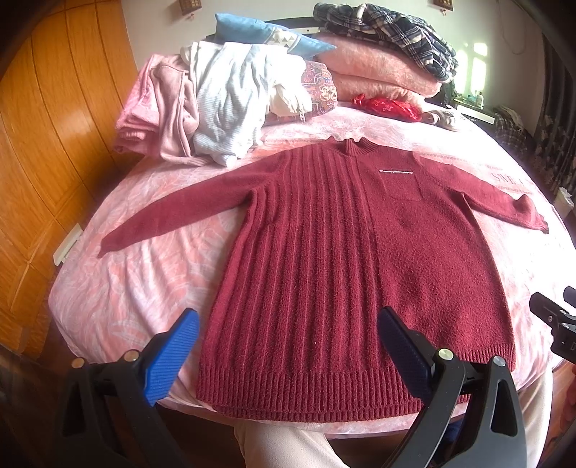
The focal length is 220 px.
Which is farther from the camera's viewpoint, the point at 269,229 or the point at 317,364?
the point at 269,229

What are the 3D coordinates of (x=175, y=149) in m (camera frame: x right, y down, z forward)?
(-0.328, -0.279, 0.548)

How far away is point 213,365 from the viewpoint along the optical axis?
0.775 ft

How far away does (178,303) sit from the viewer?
1.028 ft

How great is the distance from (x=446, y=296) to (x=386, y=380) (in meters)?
0.157

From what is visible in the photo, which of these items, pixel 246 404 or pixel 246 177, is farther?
pixel 246 177

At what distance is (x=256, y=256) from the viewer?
0.344 metres

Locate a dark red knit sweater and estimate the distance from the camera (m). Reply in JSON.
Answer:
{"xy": [353, 259], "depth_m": 0.319}

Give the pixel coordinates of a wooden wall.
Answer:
(47, 143)

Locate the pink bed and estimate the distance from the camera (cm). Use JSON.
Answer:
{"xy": [136, 288], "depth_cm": 33.4}

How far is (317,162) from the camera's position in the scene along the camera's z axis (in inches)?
19.39

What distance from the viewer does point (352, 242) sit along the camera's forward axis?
339 millimetres

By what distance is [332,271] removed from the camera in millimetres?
312

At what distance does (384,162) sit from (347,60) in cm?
61.4

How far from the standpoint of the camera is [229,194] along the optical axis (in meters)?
0.451

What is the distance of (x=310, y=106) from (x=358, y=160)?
251 millimetres

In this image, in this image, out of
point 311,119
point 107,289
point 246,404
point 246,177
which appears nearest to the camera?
point 246,404

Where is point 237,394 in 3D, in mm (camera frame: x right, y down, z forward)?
(-59, 177, 213)

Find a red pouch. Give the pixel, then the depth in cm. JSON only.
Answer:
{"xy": [389, 106], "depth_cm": 70.8}

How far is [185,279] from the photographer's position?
1.123 feet

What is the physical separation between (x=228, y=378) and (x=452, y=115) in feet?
3.716
